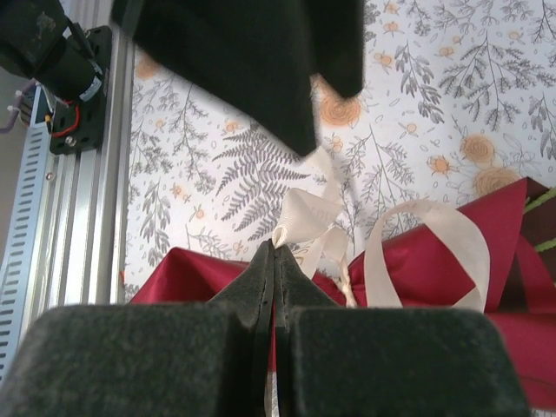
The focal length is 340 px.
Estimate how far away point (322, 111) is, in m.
0.374
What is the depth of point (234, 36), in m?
0.113
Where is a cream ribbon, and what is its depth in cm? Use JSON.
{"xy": [307, 216], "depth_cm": 15.4}
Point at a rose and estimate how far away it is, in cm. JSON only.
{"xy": [491, 180], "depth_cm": 31.2}
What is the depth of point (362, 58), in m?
0.161
